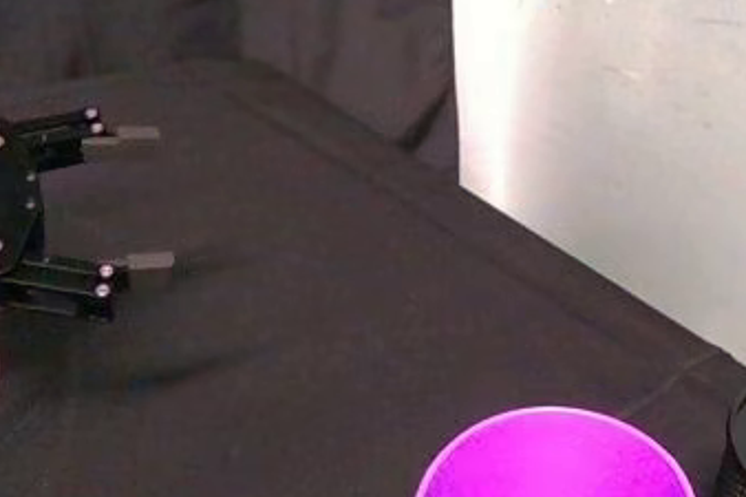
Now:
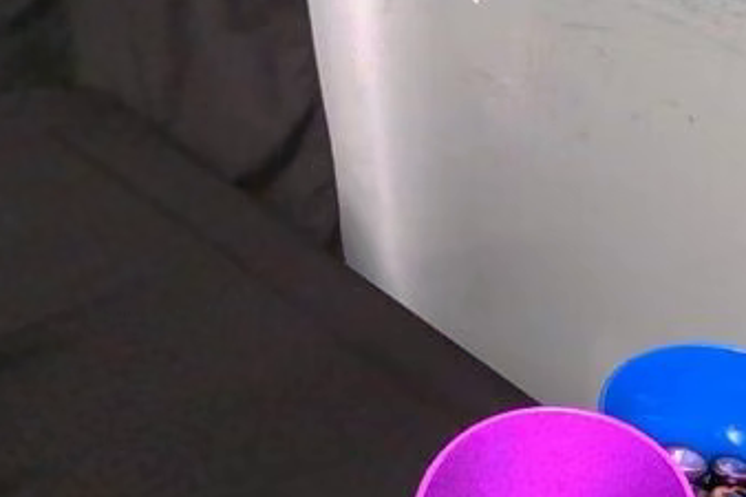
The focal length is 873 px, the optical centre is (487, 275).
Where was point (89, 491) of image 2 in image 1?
[303, 369]
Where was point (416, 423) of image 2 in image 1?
[581, 338]
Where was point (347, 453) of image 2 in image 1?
[523, 357]
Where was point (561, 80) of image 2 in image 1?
[689, 73]
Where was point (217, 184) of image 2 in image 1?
[380, 142]
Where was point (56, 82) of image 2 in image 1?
[224, 55]
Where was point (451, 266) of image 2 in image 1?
hidden
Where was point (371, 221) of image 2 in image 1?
hidden
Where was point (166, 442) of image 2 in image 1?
[364, 338]
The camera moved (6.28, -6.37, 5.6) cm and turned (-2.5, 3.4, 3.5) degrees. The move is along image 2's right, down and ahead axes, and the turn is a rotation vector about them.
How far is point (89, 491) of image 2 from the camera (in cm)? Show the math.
Match in image 1: (303, 369)
Lens distortion: small
Without the rotation = (303, 369) rotated by (2.5, -3.4, -3.5) degrees = (254, 344)
Disparity in x = 254 − 89 = 165 px
Pixels from centre = 254 − 487 = -233 px
Depth = (focal length × move right − pixels from centre × move ahead) / disparity = (873 × 6.28 − (-233) × 5.6) / 165 = (5482.44 − (-1304.8)) / 165 = 6787.24 / 165 = 41.1 cm
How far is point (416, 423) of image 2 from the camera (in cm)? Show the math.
Match in image 1: (581, 338)
Lens distortion: small
Without the rotation = (581, 338) rotated by (2.5, -3.4, -3.5) degrees = (531, 295)
Disparity in y = 295 − 423 = -128 px
Pixels from centre = 295 − 275 = 20 px
Depth = (focal length × move down − pixels from centre × move ahead) / disparity = (873 × (-6.37) − 20 × 5.6) / (-128) = (-5561.01 − 112) / (-128) = -5673.01 / (-128) = 44.3 cm
